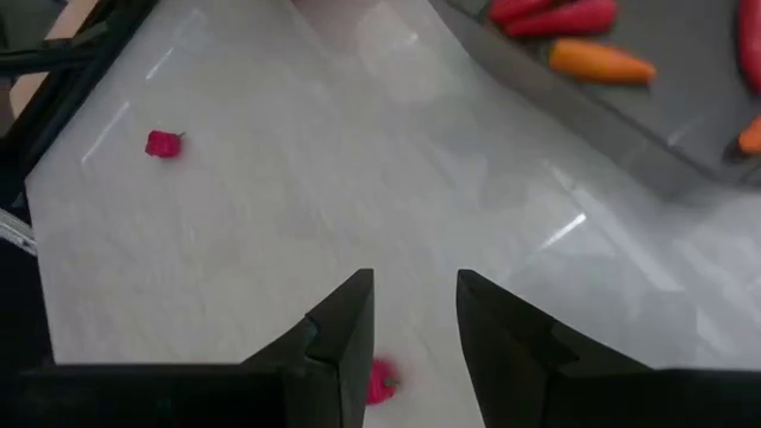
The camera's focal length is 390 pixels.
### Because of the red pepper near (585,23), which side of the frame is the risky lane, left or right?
right

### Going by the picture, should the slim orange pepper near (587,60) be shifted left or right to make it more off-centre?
right

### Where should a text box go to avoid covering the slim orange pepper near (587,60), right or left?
left

